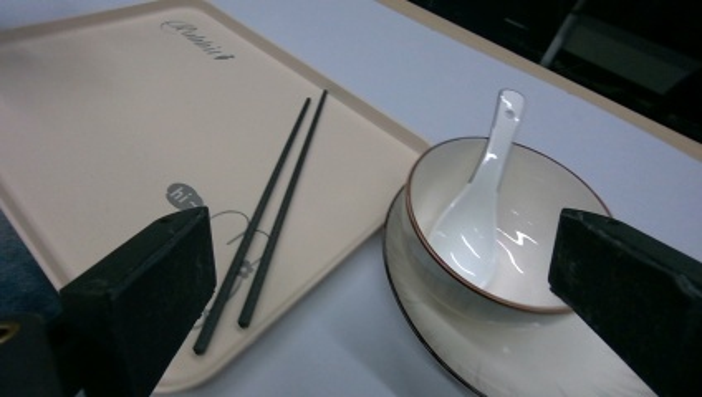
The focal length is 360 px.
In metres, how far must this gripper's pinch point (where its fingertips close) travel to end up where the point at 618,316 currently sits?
0.06

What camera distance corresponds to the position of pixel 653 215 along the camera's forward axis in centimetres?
31.4

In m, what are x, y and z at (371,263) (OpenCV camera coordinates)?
(0.014, 0.044, 0.241)

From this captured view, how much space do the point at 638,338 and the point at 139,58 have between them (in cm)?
42.1

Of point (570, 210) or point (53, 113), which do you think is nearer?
point (570, 210)

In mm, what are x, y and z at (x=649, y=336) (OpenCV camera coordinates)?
(56, 26, 67)

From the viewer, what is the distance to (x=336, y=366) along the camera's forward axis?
19.6cm

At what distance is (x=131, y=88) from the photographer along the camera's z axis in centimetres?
32.1

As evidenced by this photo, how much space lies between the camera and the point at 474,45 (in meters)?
0.49

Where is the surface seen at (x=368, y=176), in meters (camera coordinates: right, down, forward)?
(0.015, -0.018, 0.291)

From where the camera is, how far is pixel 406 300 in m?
0.20

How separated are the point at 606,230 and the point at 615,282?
1.1 cm

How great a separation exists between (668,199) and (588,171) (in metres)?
0.07

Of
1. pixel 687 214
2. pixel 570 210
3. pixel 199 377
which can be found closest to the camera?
pixel 570 210

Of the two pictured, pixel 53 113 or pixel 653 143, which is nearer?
pixel 53 113

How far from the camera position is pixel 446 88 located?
403 mm

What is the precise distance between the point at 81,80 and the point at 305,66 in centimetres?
20.2

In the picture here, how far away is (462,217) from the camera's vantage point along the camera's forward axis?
224 millimetres

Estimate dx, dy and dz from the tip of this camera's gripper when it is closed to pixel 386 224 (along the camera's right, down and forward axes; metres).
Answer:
(0.014, 0.010, 0.115)

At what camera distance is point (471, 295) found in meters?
0.16

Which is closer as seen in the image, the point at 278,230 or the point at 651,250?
the point at 651,250

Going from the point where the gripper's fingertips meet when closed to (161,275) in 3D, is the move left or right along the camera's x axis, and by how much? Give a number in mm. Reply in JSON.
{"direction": "left", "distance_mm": 45}

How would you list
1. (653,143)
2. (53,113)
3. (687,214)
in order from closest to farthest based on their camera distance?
(53,113)
(687,214)
(653,143)

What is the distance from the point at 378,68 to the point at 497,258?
10.33 inches

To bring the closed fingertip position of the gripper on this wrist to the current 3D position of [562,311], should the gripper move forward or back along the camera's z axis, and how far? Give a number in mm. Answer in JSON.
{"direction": "forward", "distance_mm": 43}

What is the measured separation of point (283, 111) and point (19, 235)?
0.676 feet

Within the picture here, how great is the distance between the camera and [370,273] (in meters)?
0.24
